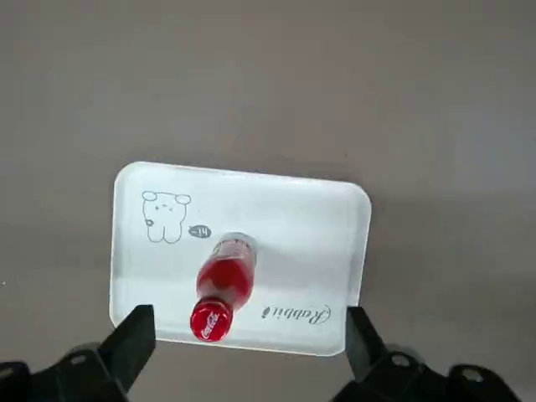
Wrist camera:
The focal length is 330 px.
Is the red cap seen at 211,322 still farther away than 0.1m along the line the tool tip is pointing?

No

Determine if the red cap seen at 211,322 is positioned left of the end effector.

Yes

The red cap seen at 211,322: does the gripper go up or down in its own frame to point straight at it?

Down

